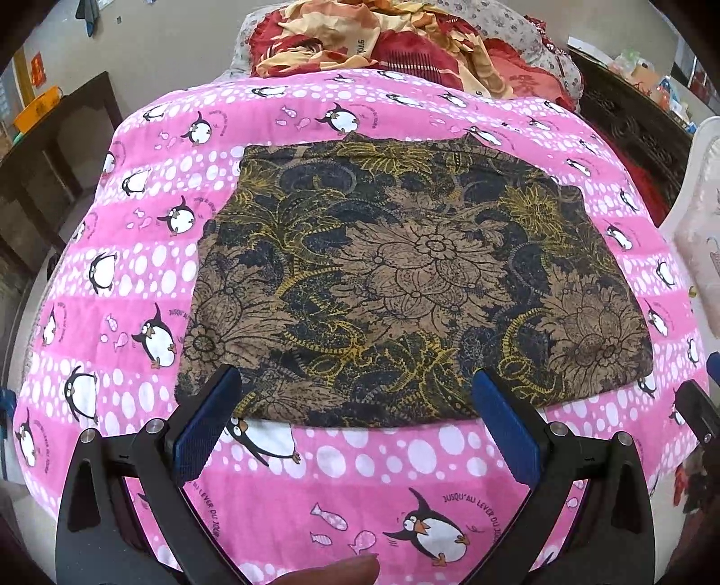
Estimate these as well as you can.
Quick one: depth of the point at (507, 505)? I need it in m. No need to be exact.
about 0.13 m
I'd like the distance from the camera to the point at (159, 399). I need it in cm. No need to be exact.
about 17 cm
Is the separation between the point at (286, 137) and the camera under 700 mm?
yes
